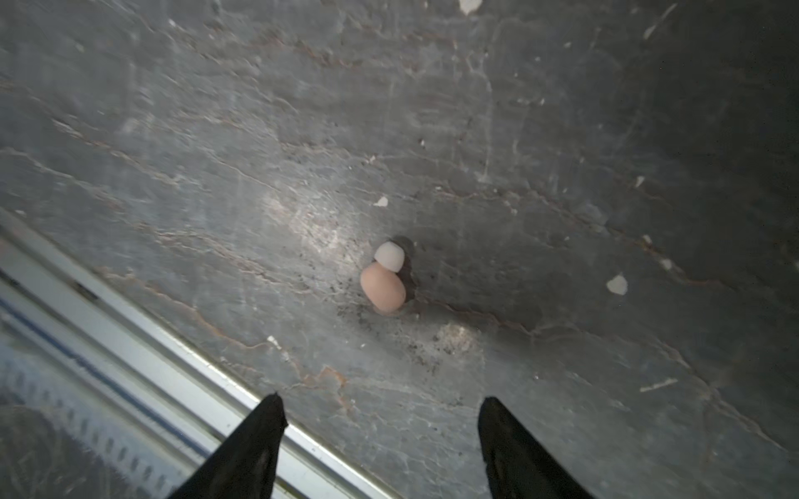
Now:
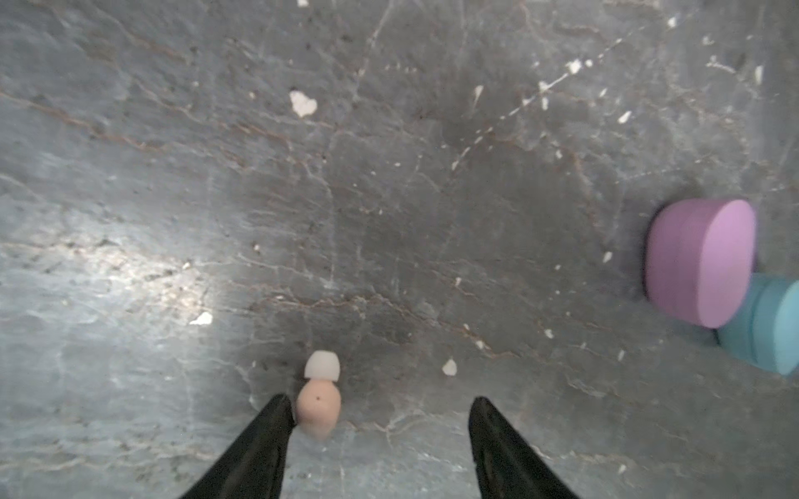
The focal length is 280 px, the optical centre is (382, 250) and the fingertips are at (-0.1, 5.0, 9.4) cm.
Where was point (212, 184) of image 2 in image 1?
[392, 90]
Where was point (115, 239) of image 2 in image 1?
[333, 138]
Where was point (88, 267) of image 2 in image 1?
[318, 159]
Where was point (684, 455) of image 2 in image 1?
out of view
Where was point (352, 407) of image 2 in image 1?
[497, 302]
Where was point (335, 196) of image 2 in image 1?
[494, 89]
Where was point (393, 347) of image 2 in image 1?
[546, 250]
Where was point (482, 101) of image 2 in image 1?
out of view
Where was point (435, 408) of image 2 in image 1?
[593, 328]
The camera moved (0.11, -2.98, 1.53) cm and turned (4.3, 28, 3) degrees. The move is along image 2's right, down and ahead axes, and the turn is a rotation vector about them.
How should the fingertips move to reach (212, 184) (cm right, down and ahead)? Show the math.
In image 1: (392, 90)
Lens distortion: small, but non-square pixels can throw off triangulation
Depth ≈ 8.5 cm
Right of the camera = (x - centre x) · depth / focal length = (212 - 382) · 8.5 / 280 = -5.2 cm
Down from the camera = (y - centre y) · depth / focal length = (184 - 250) · 8.5 / 280 = -2.0 cm
Offset = (right, down, depth) - fingertips = (-5.2, -2.0, 8.5) - (-0.1, 5.0, 9.4) = (-5.1, -7.0, -0.9) cm
Between the fingers? no
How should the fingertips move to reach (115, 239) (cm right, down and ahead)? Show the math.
In image 1: (333, 138)
Lens distortion: small, but non-square pixels can throw off triangulation
Depth ≈ 8.1 cm
Right of the camera = (x - centre x) · depth / focal length = (115 - 382) · 8.1 / 280 = -7.7 cm
Down from the camera = (y - centre y) · depth / focal length = (239 - 250) · 8.1 / 280 = -0.3 cm
Offset = (right, down, depth) - fingertips = (-7.7, -0.3, 8.1) - (-0.1, 5.0, 9.4) = (-7.6, -5.3, -1.3) cm
Between the fingers? no
